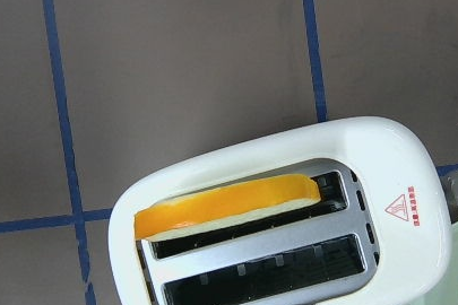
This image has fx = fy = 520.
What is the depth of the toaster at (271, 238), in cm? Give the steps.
True size ≈ 21.7 cm
Edge pixels: (114, 281), (443, 192)
Size in pixels = √((443 − 114)² + (281 − 192)²) = 341 px
Depth = focal length × true size ÷ size in pixels = 520 × 21.7 ÷ 341 = 33.1 cm
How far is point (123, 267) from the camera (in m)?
0.34
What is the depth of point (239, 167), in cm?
33.4
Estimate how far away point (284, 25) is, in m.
0.49
